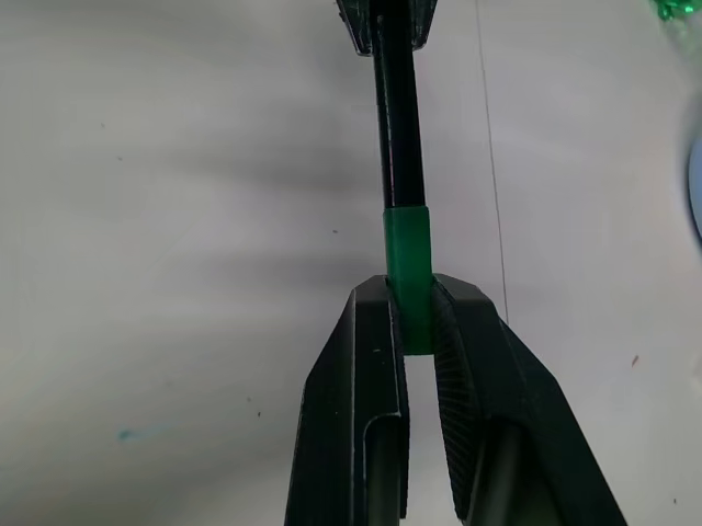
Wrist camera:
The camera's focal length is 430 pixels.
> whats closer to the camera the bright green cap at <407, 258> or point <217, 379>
bright green cap at <407, 258>
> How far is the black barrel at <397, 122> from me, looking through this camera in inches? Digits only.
3.9
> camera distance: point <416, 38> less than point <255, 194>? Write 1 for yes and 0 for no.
1
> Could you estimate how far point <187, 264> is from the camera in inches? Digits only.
7.0
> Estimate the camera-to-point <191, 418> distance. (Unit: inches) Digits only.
6.6
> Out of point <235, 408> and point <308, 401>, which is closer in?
point <308, 401>
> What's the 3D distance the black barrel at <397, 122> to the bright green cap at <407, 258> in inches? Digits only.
1.3
